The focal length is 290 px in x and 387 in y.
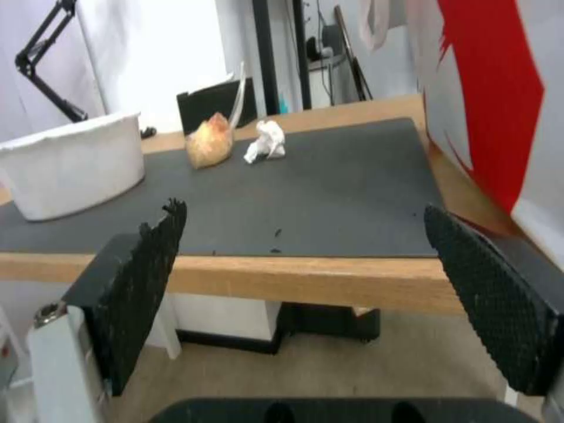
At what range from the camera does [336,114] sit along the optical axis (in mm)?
712

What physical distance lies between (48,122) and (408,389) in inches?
63.82

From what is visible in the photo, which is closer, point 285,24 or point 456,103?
point 456,103

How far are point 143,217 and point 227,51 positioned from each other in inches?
28.14

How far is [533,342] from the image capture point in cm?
6.9

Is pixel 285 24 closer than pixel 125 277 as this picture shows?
No

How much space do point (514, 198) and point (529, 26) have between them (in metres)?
0.081

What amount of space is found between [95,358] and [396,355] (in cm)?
121.2

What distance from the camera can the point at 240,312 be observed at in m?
1.265

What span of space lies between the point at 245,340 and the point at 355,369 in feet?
1.571

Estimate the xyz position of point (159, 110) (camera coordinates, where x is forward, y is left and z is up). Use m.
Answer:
(1.069, 0.461, 0.280)

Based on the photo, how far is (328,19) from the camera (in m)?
2.354

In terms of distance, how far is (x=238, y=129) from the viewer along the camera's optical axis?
831mm

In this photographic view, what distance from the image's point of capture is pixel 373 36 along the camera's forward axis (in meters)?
0.269

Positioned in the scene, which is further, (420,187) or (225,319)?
(225,319)

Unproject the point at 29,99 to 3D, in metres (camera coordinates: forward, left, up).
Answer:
(1.184, 1.051, 0.345)

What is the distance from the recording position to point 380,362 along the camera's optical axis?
109.6 cm

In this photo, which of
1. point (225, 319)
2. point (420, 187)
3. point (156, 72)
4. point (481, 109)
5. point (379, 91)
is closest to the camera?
point (481, 109)

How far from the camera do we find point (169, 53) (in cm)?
98.8

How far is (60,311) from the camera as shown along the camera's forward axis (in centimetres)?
6.9

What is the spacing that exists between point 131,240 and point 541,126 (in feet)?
0.704

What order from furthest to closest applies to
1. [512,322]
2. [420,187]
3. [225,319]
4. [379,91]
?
[379,91] > [225,319] > [420,187] > [512,322]

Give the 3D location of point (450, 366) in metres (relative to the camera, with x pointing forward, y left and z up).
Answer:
(1.039, -0.615, -0.429)
